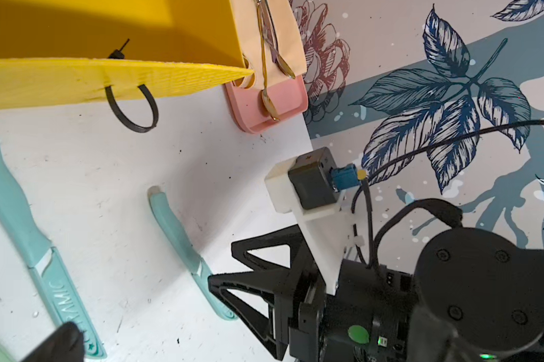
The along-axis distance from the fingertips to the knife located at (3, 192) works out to 12 centimeters.
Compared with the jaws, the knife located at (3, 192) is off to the left.
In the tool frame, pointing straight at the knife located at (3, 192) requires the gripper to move down.
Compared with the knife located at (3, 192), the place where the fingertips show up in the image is lower.
